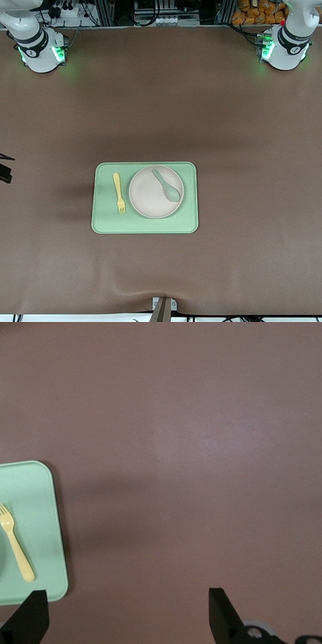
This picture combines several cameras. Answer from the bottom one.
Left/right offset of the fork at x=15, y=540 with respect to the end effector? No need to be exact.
23 centimeters to the left

